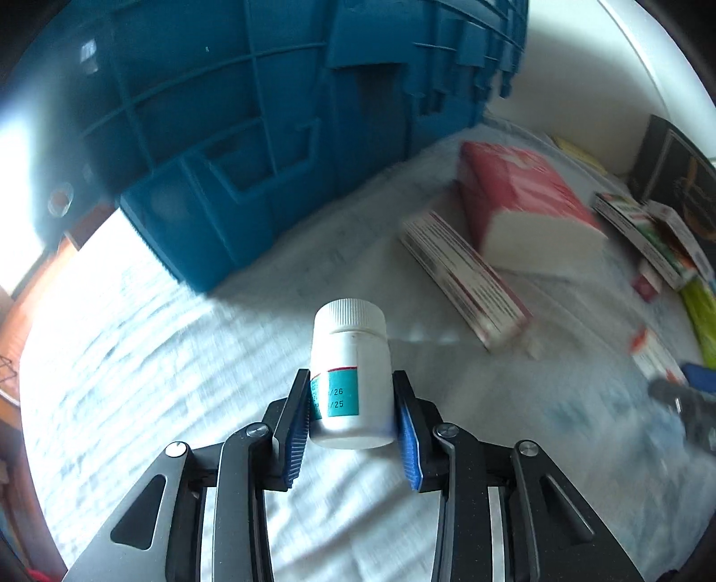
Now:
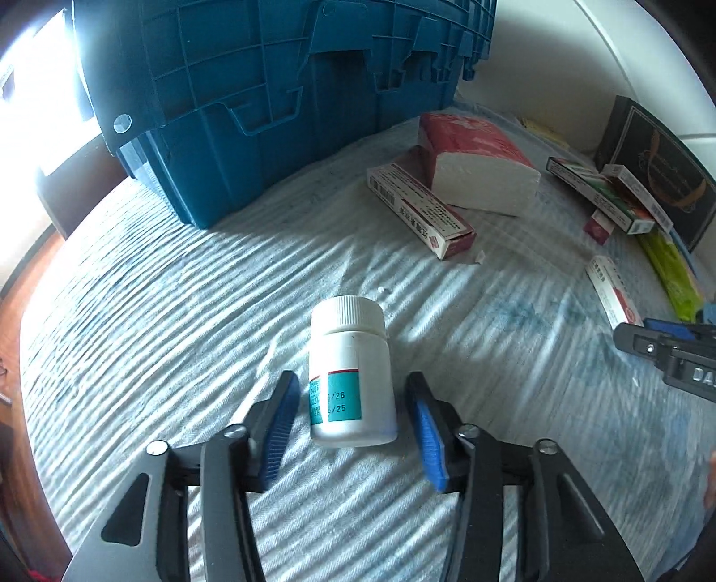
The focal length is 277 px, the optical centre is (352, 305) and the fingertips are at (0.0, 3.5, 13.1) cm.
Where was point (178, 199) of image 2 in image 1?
[166, 262]
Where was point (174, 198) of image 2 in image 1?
[162, 260]
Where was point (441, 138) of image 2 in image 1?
[494, 184]
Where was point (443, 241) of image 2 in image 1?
[497, 334]
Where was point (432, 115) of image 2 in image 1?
[475, 145]
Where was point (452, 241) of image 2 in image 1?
[508, 335]
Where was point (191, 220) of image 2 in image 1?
[185, 283]
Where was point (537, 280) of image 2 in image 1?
[590, 368]
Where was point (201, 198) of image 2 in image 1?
[193, 259]
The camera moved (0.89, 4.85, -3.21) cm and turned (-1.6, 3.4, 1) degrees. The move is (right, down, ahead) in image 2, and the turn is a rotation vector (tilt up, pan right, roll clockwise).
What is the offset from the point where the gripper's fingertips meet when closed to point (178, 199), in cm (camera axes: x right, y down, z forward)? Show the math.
Match in image 1: (166, 262)
Lens distortion: too large to triangulate
Estimated depth ≈ 16.2 cm
Right of the camera ≈ -12.7 cm
Down from the camera ≈ -7.7 cm
From the fingertips = (right, down, depth) - fingertips = (-12.7, -7.7, 16.2) - (0.0, 3.5, 13.1) = (-12.7, -11.2, 3.1) cm
Would the fingertips close on that exact spot? no
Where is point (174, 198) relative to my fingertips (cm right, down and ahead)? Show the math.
Match in image 1: (162, 260)
Lens distortion: too large to triangulate
Estimated depth ≈ 16.2 cm
Right of the camera ≈ -13.1 cm
Down from the camera ≈ -7.9 cm
From the fingertips = (right, down, depth) - fingertips = (-13.1, -7.9, 16.2) - (0.0, 3.5, 13.1) = (-13.1, -11.4, 3.1) cm
Would the fingertips close on that exact spot? no
